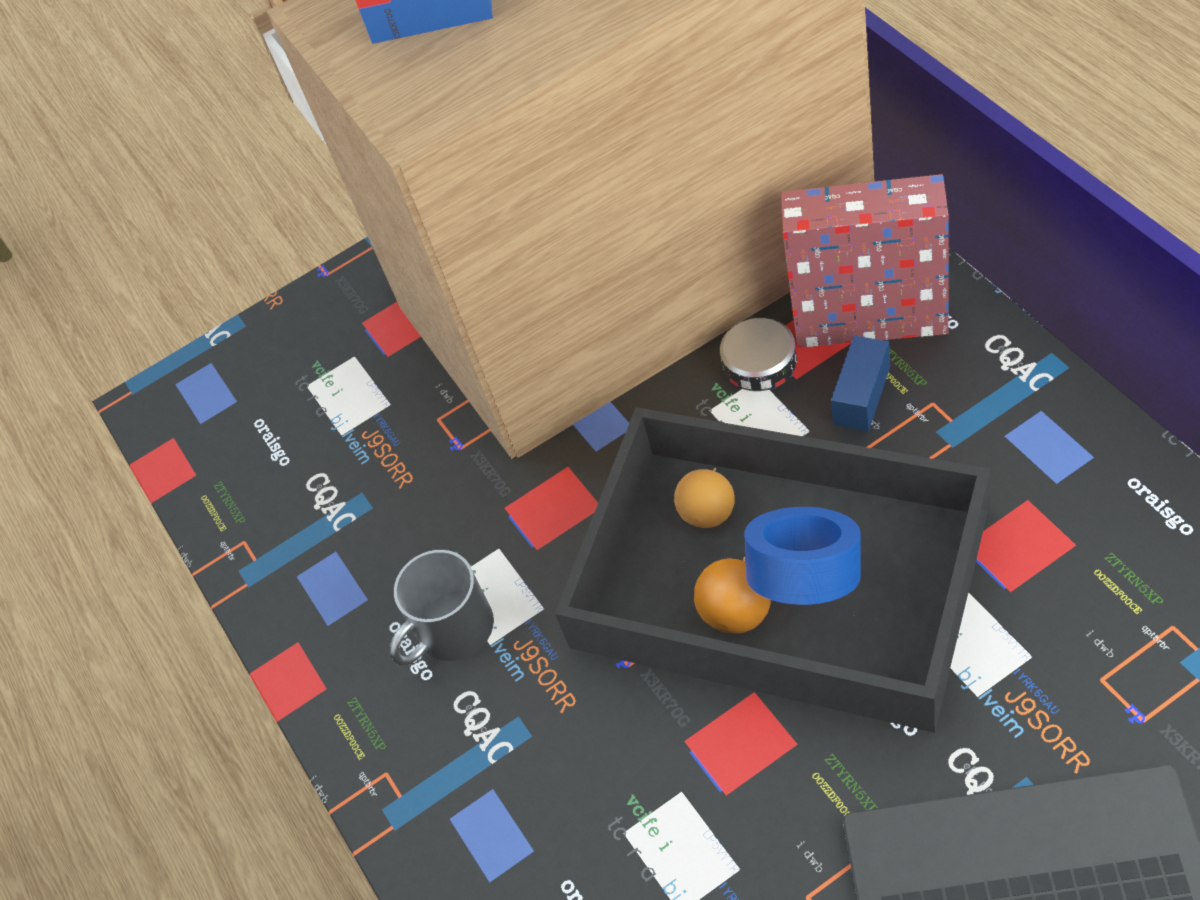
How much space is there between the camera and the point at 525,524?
5.567ft

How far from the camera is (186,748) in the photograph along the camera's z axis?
2319 mm

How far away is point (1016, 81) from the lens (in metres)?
2.786

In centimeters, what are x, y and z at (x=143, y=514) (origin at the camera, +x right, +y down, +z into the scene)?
(-76.9, 10.9, 259.0)

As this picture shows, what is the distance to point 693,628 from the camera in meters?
1.582

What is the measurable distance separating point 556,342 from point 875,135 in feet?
1.930

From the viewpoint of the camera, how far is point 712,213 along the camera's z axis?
5.397ft

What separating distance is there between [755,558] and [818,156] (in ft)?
1.572

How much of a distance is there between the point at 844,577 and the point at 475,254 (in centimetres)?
47.3

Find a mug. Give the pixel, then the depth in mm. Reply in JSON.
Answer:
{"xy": [437, 597], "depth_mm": 1658}

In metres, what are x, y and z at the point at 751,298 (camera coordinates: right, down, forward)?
(0.176, -0.176, 1.783)

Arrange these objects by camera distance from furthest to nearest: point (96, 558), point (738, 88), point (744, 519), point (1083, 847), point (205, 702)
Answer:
point (96, 558), point (205, 702), point (744, 519), point (738, 88), point (1083, 847)

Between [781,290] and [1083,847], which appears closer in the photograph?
[1083,847]

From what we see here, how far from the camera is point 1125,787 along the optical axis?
4.589 ft

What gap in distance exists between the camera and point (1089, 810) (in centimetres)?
139.3

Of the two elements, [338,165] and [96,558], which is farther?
[96,558]

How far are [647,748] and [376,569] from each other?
0.381 metres

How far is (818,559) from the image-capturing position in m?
1.440
